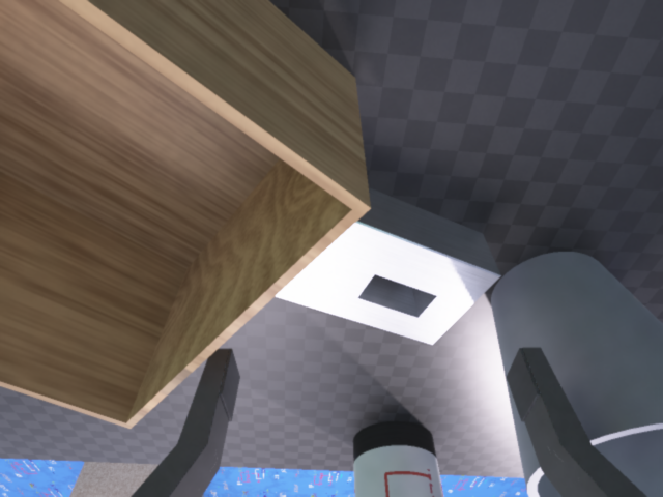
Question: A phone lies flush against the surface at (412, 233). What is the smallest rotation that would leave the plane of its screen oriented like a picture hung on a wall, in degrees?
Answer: 0

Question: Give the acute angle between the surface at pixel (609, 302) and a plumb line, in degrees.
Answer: 8

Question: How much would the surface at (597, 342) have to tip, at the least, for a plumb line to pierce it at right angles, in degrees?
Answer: 82

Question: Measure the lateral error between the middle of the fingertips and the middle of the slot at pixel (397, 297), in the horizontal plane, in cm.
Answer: 1.2

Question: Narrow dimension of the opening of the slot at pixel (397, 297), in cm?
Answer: 1.3

